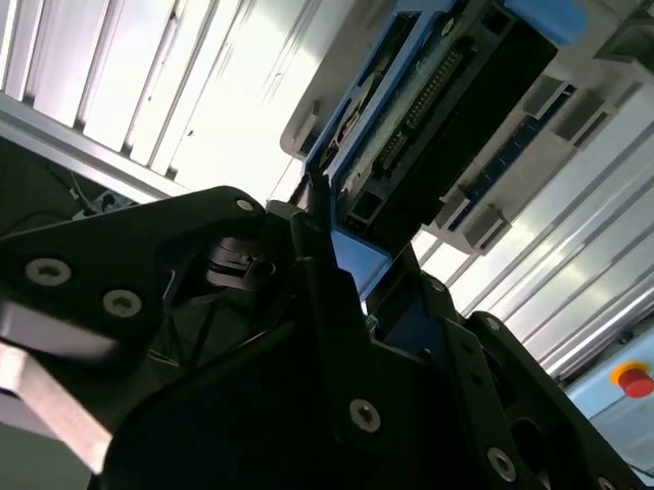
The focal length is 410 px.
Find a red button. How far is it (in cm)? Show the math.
Pixel: (637, 383)
Edge pixels: (636, 369), (636, 397)
Size in pixels = 397 - 369 = 28 px
Real size ≈ 2.8 cm
Depth = focal length * real size / size in pixels = 410 * 2.8 / 28 = 41.0 cm
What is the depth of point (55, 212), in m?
1.264
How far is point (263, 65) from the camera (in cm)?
30.3
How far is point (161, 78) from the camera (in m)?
0.308
